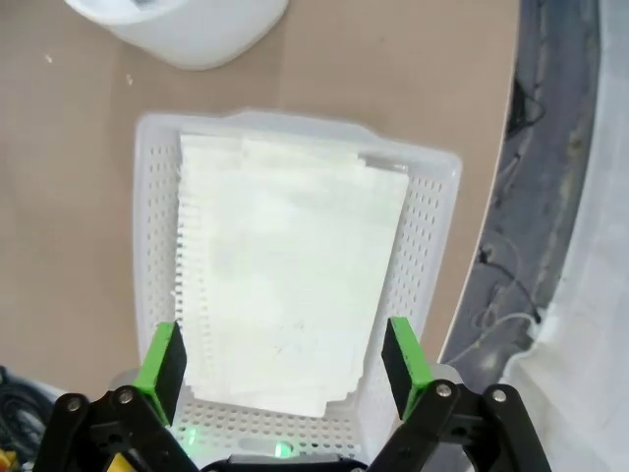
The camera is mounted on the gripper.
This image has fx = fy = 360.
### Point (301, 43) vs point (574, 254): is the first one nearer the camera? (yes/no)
Yes.

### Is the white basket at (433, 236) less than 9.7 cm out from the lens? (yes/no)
No.

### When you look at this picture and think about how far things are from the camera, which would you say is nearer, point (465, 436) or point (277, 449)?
Point (465, 436).

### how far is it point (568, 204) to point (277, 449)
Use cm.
Roughly 148.5 cm.

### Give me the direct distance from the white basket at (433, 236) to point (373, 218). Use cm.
Roughly 6.8 cm.

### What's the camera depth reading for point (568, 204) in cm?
Roughly 123.1 cm.

